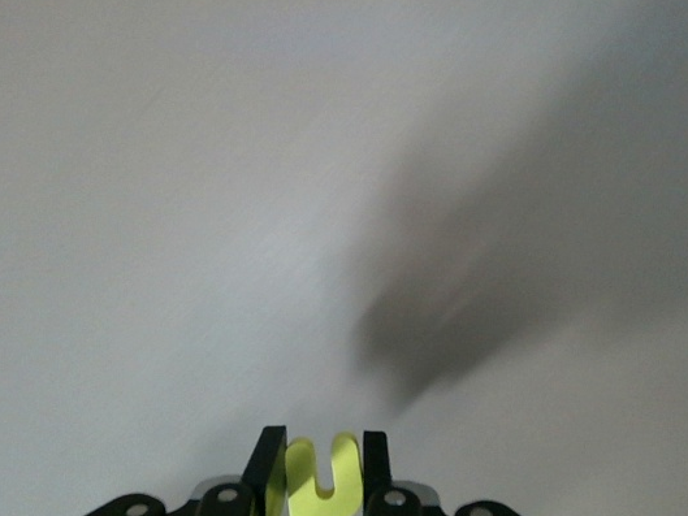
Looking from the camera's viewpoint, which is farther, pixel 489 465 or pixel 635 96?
pixel 489 465

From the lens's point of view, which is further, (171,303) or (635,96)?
(171,303)

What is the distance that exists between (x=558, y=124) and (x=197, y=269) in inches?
5.50

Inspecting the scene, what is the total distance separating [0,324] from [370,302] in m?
0.175

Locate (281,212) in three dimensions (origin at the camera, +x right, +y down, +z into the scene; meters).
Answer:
(-0.023, -0.016, 0.185)

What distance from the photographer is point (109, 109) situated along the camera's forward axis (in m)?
0.189

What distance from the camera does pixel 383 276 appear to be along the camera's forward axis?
0.183m

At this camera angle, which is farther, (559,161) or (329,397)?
(329,397)

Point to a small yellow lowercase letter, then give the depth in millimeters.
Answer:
(321, 491), 144 millimeters

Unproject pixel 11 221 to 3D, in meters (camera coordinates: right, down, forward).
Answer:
(-0.140, -0.015, 0.214)

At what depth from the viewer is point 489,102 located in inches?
6.23

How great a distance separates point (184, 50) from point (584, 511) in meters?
0.228

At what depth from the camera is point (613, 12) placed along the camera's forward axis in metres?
0.144

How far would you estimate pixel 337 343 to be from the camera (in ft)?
0.641

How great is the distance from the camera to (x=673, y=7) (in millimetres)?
140

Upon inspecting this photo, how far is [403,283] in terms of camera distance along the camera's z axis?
0.182m

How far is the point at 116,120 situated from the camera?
189 mm

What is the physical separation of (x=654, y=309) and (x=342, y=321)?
108mm
